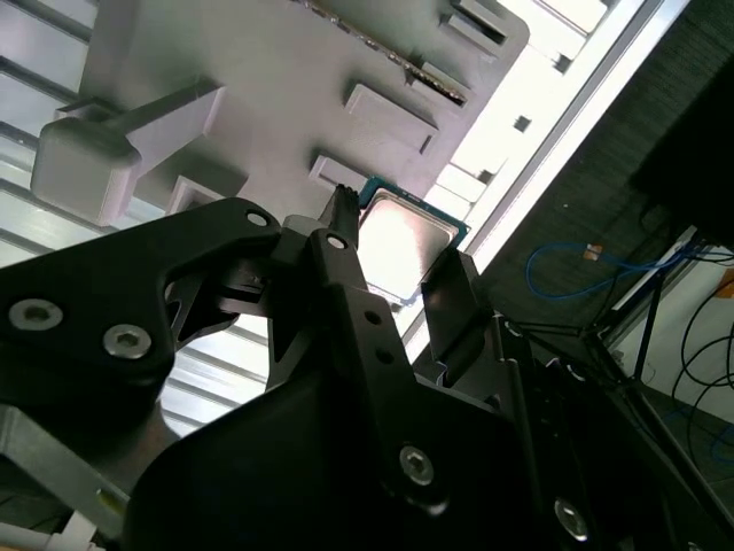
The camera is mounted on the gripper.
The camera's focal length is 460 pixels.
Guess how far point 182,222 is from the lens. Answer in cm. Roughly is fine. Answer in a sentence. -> The estimated depth of point 182,222 from the camera is 10 cm.
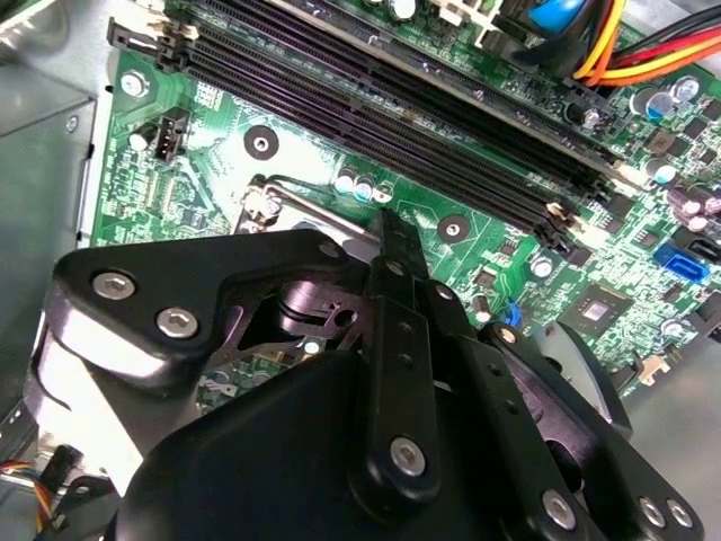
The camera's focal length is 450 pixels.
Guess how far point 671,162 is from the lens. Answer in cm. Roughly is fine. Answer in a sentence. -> The estimated depth of point 671,162 from the camera is 15 cm.
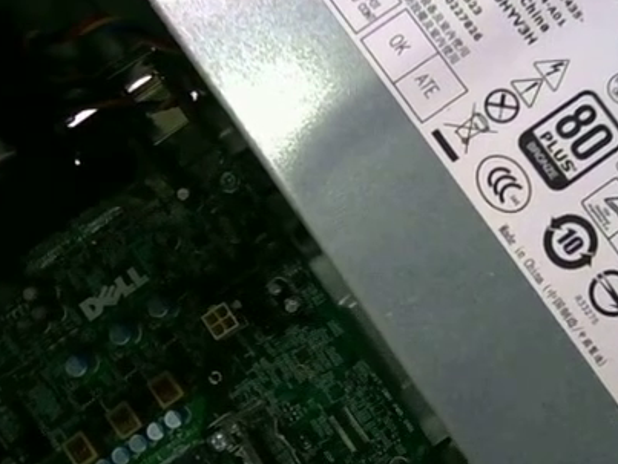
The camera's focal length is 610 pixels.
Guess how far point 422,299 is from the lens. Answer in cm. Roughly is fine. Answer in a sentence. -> The estimated depth of point 422,299 from the camera is 8 cm.
